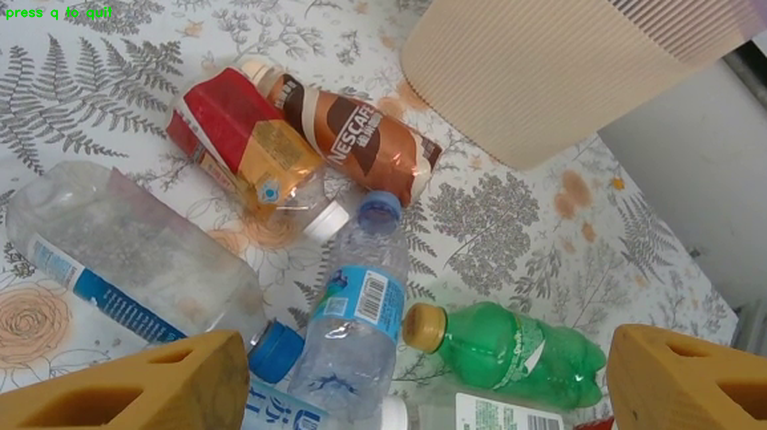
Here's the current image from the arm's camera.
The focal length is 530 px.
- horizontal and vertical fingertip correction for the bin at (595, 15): 12.5cm right, 0.4cm up
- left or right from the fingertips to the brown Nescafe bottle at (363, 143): Left
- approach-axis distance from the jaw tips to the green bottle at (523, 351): 19.5cm
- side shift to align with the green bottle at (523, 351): 6.8cm right
